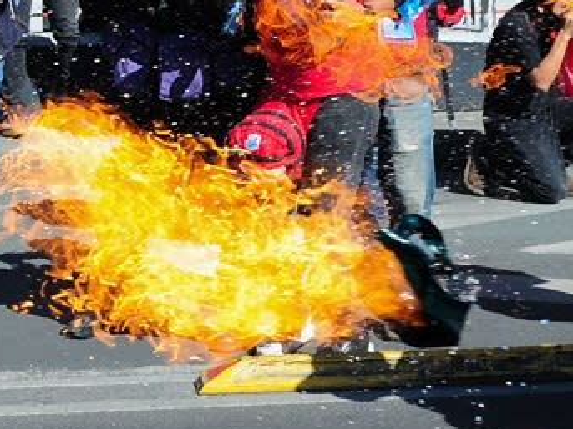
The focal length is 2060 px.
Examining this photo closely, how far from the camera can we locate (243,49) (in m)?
8.18

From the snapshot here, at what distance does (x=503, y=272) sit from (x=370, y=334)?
1828 millimetres

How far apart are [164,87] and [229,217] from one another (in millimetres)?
1000

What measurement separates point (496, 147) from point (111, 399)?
4.61 meters

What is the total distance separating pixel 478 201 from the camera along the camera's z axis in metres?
11.5

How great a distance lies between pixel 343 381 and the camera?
289 inches

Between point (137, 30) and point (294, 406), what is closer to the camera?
point (294, 406)

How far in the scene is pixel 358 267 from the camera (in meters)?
7.70

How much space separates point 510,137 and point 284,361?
424 cm

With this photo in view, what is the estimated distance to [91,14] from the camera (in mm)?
9129

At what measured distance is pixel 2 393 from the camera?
24.2 ft

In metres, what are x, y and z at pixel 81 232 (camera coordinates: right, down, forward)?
(-1.02, 0.09, 10.15)

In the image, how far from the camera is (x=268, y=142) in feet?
24.5

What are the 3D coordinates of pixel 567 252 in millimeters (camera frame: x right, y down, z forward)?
(1348, 184, 9958)

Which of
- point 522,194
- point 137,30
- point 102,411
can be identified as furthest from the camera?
point 522,194

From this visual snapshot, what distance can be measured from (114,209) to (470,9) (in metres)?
5.10

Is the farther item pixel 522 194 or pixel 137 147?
pixel 522 194

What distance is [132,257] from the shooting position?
845 cm

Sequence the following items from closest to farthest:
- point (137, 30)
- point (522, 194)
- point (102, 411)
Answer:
1. point (102, 411)
2. point (137, 30)
3. point (522, 194)

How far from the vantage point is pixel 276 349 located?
25.4 feet

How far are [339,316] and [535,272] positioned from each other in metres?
1.96

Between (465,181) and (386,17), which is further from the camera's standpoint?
(465,181)

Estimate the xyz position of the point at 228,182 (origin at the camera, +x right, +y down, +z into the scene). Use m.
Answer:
(-0.22, -0.12, 7.80)
